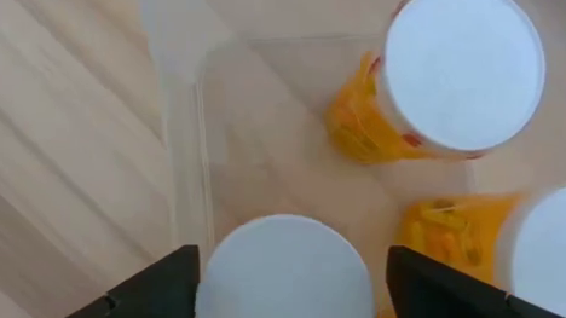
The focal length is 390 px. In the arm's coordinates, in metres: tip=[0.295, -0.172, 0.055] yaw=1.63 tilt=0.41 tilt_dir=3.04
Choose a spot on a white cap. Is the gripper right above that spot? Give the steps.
White cap: pixel (283, 295)
Spot straight below the gripper: (300, 259)
Error right in the picture ≈ -0.006 m
Error up in the picture ≈ -0.007 m
Picture right, in the arm's axes = (cos(yaw), sin(yaw)) = (cos(1.63), sin(1.63)) = (-0.059, 0.998)
Picture up, in the arm's axes = (-sin(yaw), cos(yaw)) = (-0.998, -0.059)
Move = error right * picture right + error up * picture up = -0.006 * (-0.059, 0.998) + (-0.007) * (-0.998, -0.059) = (0.007, -0.006) m
New position = tip + move = (0.295, -0.172) + (0.007, -0.006) = (0.302, -0.178) m
Distance to move = sqrt(0.007^2 + (-0.006)^2) = 0.009 m
Lined up (within 0.02 m)? 0.009 < 0.02, so yes
